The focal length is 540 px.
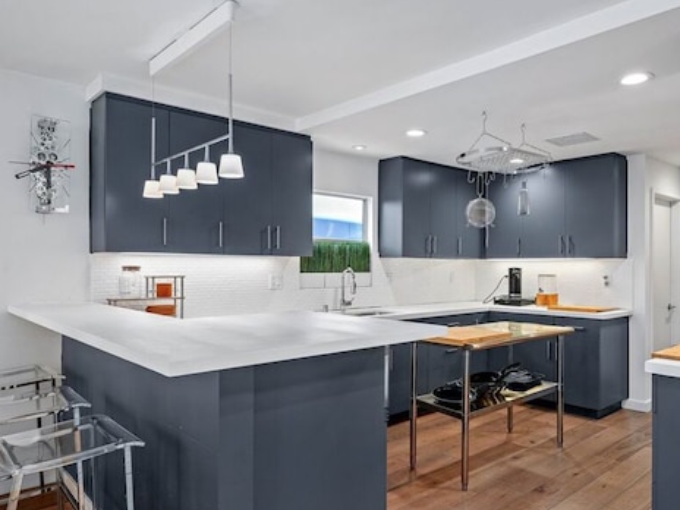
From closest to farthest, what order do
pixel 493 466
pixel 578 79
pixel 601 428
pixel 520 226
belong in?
pixel 578 79, pixel 493 466, pixel 601 428, pixel 520 226

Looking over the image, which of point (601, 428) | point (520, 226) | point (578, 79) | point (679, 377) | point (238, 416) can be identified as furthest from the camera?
point (520, 226)

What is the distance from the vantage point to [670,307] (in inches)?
215

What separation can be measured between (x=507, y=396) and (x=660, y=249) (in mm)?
2907

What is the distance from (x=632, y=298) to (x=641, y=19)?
11.1 feet

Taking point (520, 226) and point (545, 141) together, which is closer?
point (545, 141)

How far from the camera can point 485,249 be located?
231 inches

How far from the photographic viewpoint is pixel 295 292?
4.62m

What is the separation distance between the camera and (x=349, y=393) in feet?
6.93

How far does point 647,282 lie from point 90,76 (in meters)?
4.76

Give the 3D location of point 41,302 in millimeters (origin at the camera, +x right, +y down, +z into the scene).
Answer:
(-1788, 289, 3362)

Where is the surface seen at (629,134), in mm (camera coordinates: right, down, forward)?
(2299, -960, 4148)

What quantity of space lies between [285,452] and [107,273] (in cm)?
224

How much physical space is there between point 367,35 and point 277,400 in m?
1.80

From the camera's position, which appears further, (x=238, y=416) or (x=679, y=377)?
(x=679, y=377)

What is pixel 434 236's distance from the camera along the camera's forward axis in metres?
5.38

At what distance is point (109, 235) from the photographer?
337cm

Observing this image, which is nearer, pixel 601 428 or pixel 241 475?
pixel 241 475

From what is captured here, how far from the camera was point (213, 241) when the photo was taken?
3791 millimetres

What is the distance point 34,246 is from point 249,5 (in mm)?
2008

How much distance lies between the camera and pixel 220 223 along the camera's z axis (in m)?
3.82

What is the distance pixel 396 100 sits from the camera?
3388 millimetres

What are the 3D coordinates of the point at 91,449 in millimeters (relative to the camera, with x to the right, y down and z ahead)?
(-850, 668, 1899)
